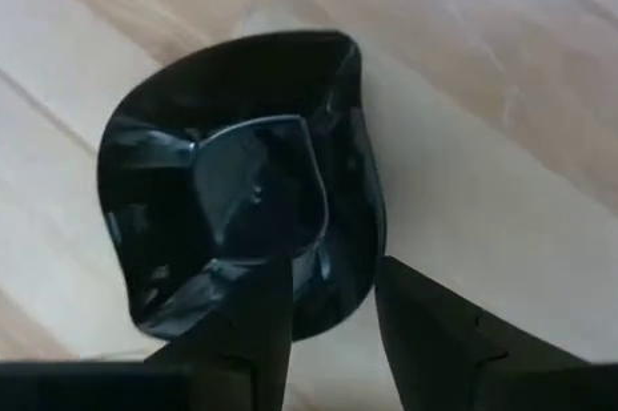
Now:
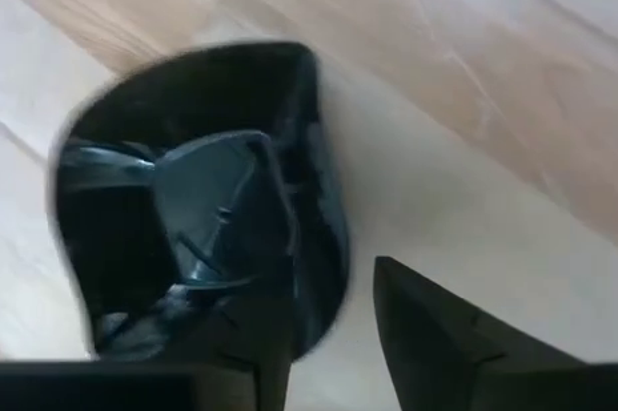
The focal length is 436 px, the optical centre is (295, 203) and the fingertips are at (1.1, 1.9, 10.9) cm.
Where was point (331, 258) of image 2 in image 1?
[371, 233]
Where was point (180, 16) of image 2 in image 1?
[222, 8]
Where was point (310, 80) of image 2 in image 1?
[355, 68]
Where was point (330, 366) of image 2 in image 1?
[362, 340]
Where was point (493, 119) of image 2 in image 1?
[516, 105]
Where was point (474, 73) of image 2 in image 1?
[500, 62]
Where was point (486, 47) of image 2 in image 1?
[513, 37]
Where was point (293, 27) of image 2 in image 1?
[330, 17]
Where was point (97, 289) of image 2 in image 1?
[138, 264]
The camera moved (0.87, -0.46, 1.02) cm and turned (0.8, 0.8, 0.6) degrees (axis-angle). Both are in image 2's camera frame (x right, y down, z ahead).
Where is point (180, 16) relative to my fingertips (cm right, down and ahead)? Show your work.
Same point in image 1: (222, 8)
Lens distortion: small
With the camera's turn undone = (222, 8) rotated by (-0.8, -0.8, -0.6) degrees = (214, 16)
Disparity in x = 214 - 180 = 34 px
Pixels from centre = 214 - 295 = -81 px
Depth = (focal length * move right - pixels from centre * move ahead) / disparity = (436 * 0.87 - (-81) * 1.02) / 34 = (379.32 - (-82.62)) / 34 = 461.94 / 34 = 13.6 cm
Right of the camera = (x - centre x) * depth / focal length = (180 - 295) * 13.6 / 436 = -3.6 cm
Down from the camera = (y - centre y) * depth / focal length = (16 - 203) * 13.6 / 436 = -5.8 cm
From the fingertips = (right, down, depth) - fingertips = (-3.6, -5.8, 13.6) - (1.1, 1.9, 10.9) = (-4.7, -7.7, 2.7) cm
Between the fingers? no
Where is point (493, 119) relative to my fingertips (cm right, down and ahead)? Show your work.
Same point in image 1: (516, 105)
Lens distortion: small
With the camera's turn undone = (516, 105) rotated by (-0.8, -0.8, -0.6) degrees = (507, 110)
Disparity in x = 507 - 493 = 14 px
Pixels from centre = 507 - 295 = 212 px
Depth = (focal length * move right - pixels from centre * move ahead) / disparity = (436 * 0.87 - 212 * 1.02) / 14 = (379.32 - 216.24) / 14 = 163.08 / 14 = 11.6 cm
Right of the camera = (x - centre x) * depth / focal length = (493 - 295) * 11.6 / 436 = 5.3 cm
Down from the camera = (y - centre y) * depth / focal length = (119 - 203) * 11.6 / 436 = -2.2 cm
From the fingertips = (right, down, depth) - fingertips = (5.3, -2.2, 11.6) - (1.1, 1.9, 10.9) = (4.2, -4.1, 0.7) cm
Between the fingers? no
